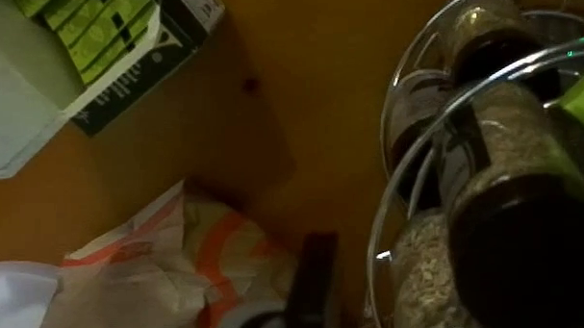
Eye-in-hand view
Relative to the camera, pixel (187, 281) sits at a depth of 35.7 centimetres.
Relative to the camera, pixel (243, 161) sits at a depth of 43.4 centimetres.
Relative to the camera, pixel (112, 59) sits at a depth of 35.5 centimetres.
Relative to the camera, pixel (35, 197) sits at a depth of 46.4 centimetres.
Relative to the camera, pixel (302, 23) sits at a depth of 39.3 centimetres.
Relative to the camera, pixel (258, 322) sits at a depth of 11.7 centimetres.
